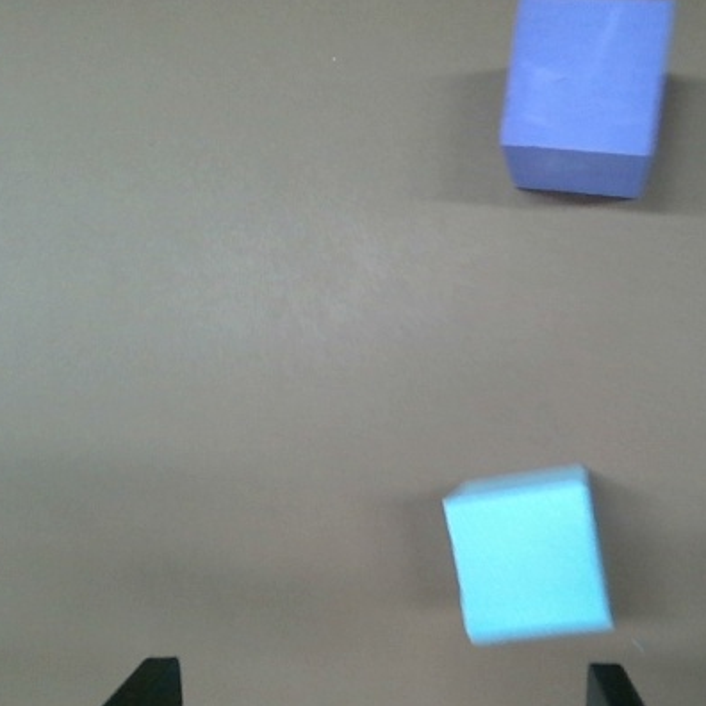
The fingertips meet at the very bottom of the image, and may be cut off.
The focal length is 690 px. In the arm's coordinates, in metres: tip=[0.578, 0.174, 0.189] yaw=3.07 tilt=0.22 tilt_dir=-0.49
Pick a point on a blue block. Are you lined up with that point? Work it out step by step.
Blue block: pixel (587, 54)
Going straight down, the gripper lands at: (467, 564)
Gap right in the picture ≈ 0.050 m
Gap up in the picture ≈ 0.203 m
Picture right, in the arm's axes = (cos(yaw), sin(yaw)) = (cos(3.07), sin(3.07)) = (-0.997, 0.072)
Picture up, in the arm's axes = (-sin(yaw), cos(yaw)) = (-0.072, -0.997)
Move = gap right * picture right + gap up * picture up = 0.050 * (-0.997, 0.072) + 0.203 * (-0.072, -0.997) = (-0.064, -0.199) m
New position = tip + move = (0.578, 0.174) + (-0.064, -0.199) = (0.514, -0.025) m
Length of the move = sqrt((-0.064)^2 + (-0.199)^2) = 0.209 m
Lined up (within 0.02 m)? 0.209 >= 0.02, so no
